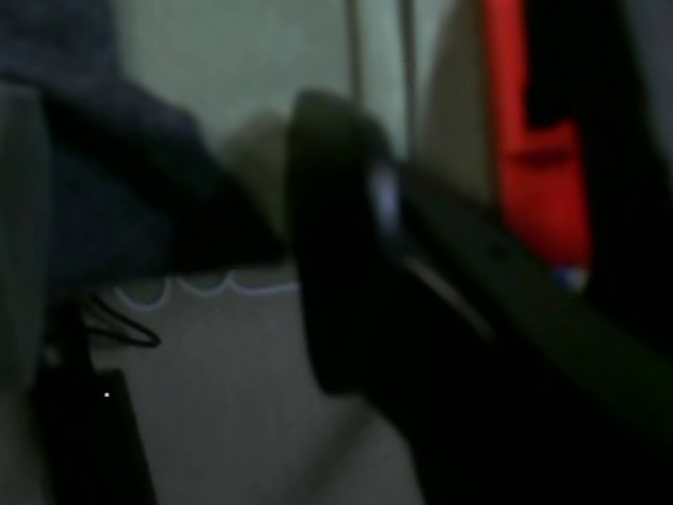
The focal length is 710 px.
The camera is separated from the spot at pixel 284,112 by 0.113 m.
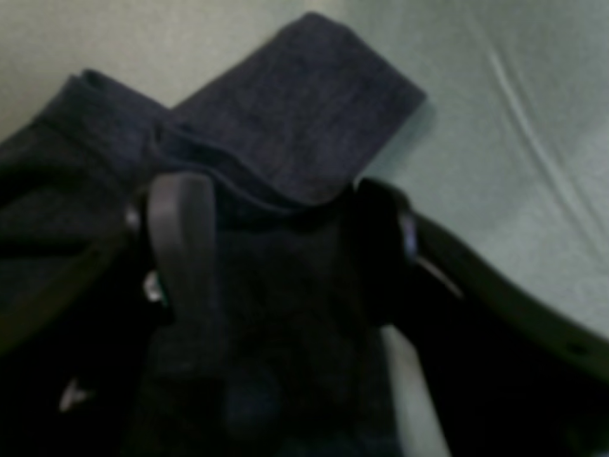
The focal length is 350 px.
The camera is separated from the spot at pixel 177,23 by 0.132 m.
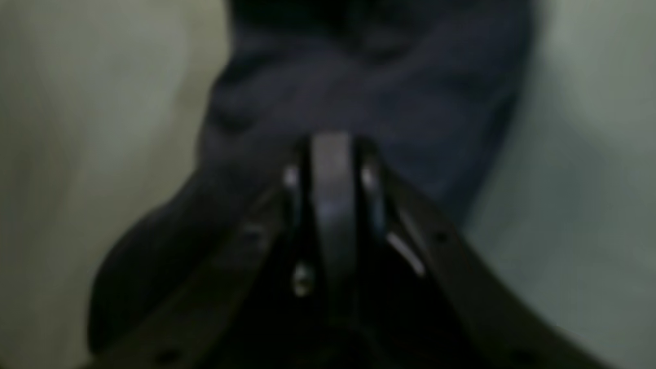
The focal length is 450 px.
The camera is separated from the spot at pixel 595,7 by 0.213 m.
